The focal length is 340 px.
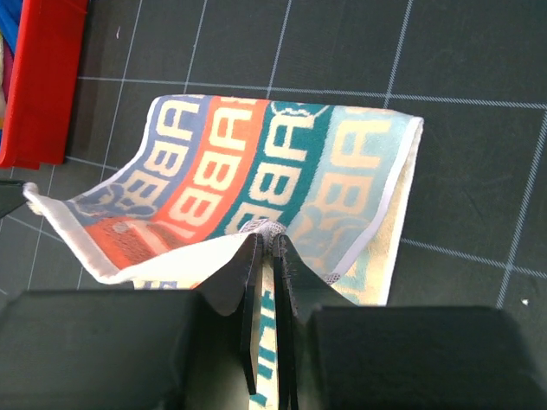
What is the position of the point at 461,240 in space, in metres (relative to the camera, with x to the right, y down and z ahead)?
(0.132, 0.025, 0.235)

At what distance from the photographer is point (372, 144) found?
0.247 meters

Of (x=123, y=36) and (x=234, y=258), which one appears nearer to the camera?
(x=234, y=258)

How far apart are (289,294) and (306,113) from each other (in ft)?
0.706

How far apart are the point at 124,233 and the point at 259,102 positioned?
0.511 ft

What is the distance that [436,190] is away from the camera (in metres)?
0.245

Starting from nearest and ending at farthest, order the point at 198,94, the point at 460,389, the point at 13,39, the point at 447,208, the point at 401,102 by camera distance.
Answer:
the point at 460,389 < the point at 447,208 < the point at 401,102 < the point at 198,94 < the point at 13,39

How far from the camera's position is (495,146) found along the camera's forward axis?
9.08 inches

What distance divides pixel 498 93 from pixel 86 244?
0.298 meters

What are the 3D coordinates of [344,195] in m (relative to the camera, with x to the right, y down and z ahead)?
(0.053, -0.007, 0.253)

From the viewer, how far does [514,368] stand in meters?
0.030

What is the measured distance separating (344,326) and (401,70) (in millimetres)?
272

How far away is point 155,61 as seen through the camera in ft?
1.272

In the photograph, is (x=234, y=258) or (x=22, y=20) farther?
(x=22, y=20)

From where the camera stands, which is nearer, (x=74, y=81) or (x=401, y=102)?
(x=401, y=102)

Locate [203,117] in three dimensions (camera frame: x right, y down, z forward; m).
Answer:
(-0.066, -0.083, 0.321)

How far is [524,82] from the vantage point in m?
0.226

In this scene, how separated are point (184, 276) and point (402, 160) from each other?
16.3 centimetres

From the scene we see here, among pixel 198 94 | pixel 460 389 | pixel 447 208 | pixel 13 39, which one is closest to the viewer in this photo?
pixel 460 389

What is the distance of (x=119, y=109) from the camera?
41.0cm

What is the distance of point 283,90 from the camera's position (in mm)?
309

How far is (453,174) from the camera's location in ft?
0.790

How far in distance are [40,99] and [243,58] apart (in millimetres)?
264
